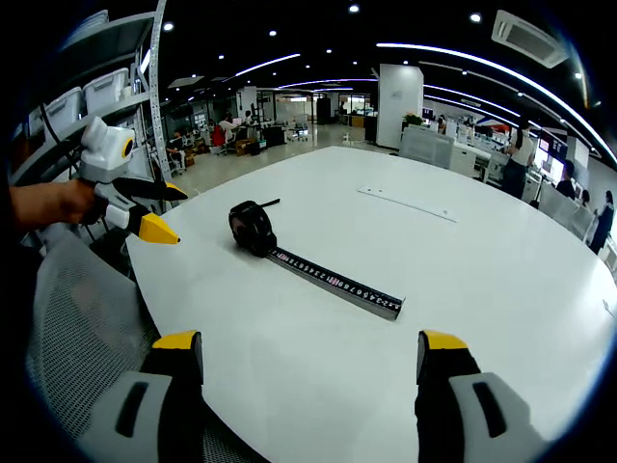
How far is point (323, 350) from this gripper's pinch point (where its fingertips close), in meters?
0.108

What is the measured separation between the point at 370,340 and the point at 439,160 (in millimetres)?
1592

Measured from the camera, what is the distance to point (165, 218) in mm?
487

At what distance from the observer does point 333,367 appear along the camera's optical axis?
19.1 cm

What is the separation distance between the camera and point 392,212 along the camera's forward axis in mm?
465

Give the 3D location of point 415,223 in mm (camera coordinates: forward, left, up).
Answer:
(424, -234, 34)

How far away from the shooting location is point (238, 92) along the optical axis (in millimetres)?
4497

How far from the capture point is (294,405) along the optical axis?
15.5 centimetres

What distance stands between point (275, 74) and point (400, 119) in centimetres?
393.3

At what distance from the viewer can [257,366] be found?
192mm

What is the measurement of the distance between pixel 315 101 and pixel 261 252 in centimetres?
626.1

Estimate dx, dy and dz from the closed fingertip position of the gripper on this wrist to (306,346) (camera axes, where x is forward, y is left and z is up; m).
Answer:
(0.089, 0.011, -0.065)

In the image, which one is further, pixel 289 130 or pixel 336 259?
pixel 289 130

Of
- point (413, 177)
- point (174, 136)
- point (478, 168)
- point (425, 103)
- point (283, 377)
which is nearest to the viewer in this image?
point (283, 377)

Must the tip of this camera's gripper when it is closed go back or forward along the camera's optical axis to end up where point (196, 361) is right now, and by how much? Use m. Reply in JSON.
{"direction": "back", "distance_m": 0.053}

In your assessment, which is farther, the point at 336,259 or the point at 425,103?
the point at 425,103

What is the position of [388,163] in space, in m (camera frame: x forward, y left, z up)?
(0.848, -0.352, 0.343)

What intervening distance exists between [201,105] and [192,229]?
6.203 m

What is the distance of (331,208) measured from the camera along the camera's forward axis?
1.586 feet

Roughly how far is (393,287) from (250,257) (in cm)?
24.3

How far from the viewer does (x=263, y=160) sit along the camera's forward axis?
3.638 m

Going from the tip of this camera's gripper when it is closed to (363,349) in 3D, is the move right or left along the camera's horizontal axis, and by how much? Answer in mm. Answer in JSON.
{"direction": "right", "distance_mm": 56}

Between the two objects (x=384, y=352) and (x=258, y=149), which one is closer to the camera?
(x=384, y=352)

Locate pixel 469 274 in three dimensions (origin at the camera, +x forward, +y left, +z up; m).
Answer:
(0.285, -0.286, -0.066)

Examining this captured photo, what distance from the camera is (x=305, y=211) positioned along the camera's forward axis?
1.551ft

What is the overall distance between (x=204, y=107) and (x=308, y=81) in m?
3.153

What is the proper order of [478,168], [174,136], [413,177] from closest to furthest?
[413,177] < [478,168] < [174,136]
